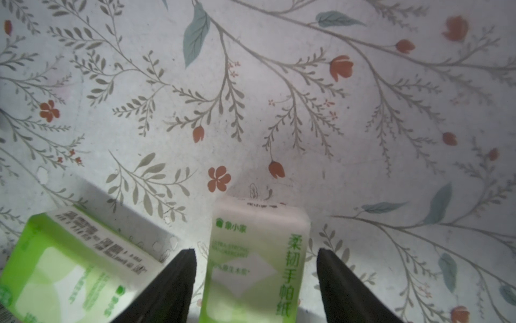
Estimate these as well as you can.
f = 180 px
1. What distance separates the green pack at (255, 260) from the camera, in centimeters? Roughly is fine.
9 centimeters
